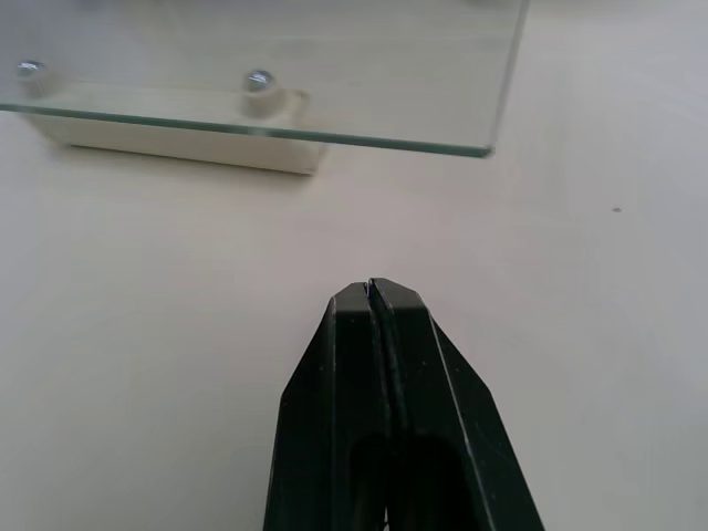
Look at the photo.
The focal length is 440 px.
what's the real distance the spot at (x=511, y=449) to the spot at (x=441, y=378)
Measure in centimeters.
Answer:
1.3 cm
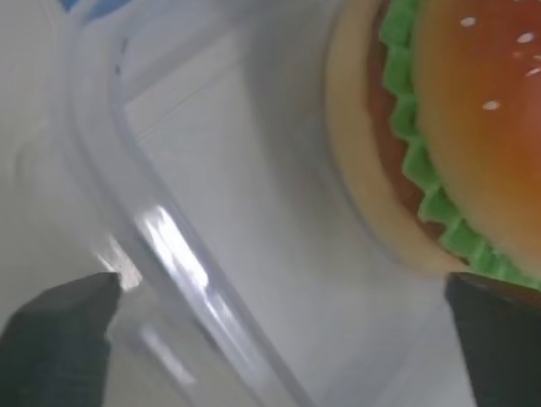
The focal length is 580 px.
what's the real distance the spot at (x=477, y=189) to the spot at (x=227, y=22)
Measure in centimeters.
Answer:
7.0 cm
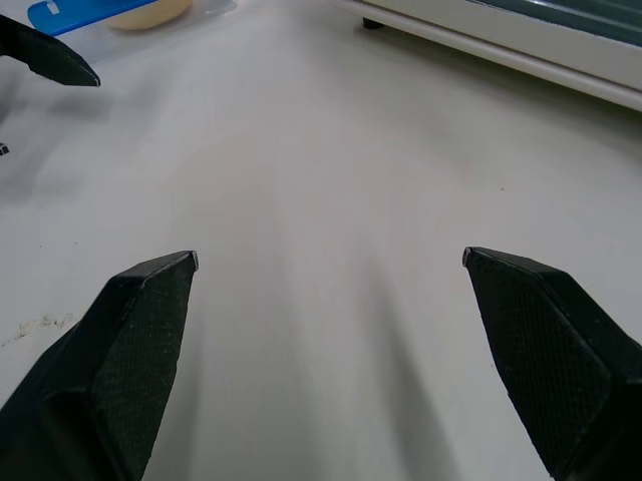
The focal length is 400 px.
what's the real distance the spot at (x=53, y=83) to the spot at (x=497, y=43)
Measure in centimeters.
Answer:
32.4 cm
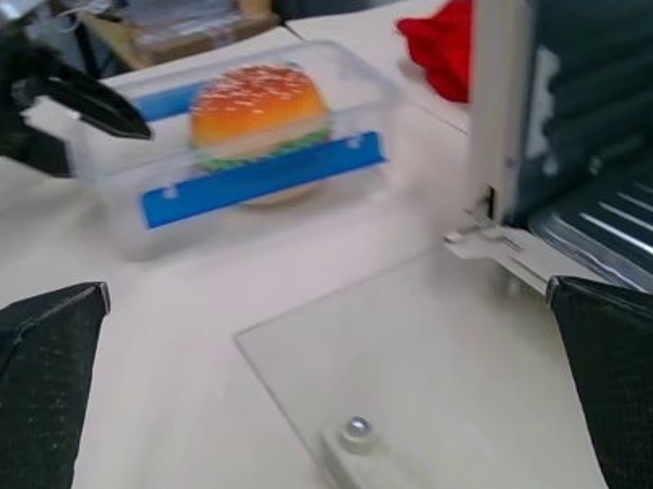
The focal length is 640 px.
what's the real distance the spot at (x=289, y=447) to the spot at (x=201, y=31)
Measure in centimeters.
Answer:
98.2 cm
